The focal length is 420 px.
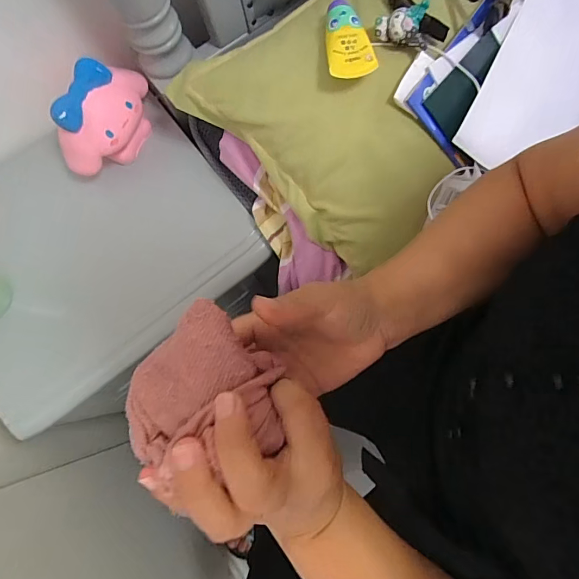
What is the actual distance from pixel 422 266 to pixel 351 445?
32.6cm

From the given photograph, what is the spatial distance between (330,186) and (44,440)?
0.563 meters

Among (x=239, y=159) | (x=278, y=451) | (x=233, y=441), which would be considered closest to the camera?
(x=233, y=441)

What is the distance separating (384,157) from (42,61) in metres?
0.527

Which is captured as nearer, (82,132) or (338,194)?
(338,194)

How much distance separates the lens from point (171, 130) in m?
0.711

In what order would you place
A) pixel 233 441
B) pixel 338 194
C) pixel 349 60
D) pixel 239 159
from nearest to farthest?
pixel 233 441 → pixel 349 60 → pixel 338 194 → pixel 239 159

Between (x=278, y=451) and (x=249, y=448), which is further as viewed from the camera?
(x=278, y=451)

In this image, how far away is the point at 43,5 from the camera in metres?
0.554

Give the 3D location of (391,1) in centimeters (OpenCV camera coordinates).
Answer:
(12.4, -34.8, 47.0)

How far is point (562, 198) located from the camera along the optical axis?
0.302 meters

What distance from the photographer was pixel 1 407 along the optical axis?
2.047 feet

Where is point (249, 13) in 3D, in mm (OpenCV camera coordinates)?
(-61, -425, 610)

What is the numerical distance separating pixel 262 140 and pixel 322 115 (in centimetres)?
8.9

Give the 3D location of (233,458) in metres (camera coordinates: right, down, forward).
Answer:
(-0.025, 0.077, 0.200)

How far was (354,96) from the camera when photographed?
469 millimetres

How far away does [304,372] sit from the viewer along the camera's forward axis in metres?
0.322

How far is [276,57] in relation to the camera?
495 mm

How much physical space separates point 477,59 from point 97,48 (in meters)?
0.554

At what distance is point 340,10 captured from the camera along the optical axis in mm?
449

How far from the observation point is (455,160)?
0.492m

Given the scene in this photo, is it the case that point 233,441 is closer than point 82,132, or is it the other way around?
point 233,441

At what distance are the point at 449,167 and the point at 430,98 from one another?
0.281ft
